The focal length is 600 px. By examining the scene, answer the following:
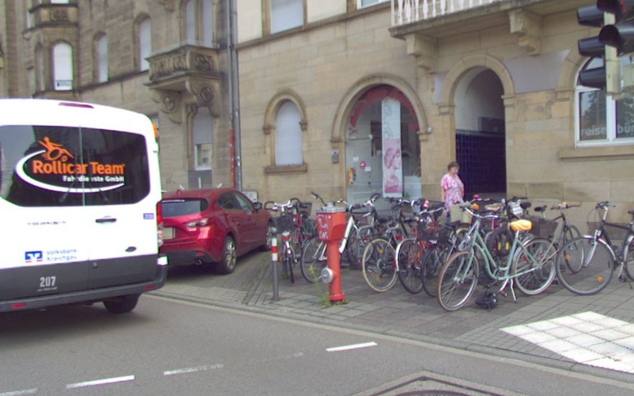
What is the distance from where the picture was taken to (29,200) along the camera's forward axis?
575cm

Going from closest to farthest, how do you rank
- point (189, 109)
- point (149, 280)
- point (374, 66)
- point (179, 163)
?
point (149, 280) < point (179, 163) < point (374, 66) < point (189, 109)

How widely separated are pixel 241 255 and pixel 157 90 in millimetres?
11088

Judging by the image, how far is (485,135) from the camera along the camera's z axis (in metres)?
14.2

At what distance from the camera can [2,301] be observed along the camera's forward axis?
5.81 metres

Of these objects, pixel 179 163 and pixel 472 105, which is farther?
pixel 472 105

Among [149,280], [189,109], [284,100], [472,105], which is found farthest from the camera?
[189,109]

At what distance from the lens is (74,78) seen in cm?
2730

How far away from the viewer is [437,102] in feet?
44.1

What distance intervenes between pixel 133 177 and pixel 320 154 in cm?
1016

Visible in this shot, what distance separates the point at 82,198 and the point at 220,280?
446cm

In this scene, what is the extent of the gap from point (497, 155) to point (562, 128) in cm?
330

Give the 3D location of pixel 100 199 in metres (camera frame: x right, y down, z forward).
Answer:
(-2.08, 0.01, 6.16)

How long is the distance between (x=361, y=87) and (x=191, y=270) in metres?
9.30

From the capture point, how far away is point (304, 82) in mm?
16637

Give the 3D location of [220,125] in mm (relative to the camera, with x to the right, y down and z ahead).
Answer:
(-3031, -2271, 19715)

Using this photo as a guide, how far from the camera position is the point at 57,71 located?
27.6 m

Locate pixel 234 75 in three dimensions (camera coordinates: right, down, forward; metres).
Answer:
(-2.51, -3.68, 19.06)

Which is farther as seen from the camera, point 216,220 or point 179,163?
point 216,220

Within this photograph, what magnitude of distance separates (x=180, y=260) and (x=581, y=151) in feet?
25.4

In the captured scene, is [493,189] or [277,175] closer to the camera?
[493,189]

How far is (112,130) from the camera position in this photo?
6.22m

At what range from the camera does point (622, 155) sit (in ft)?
34.0
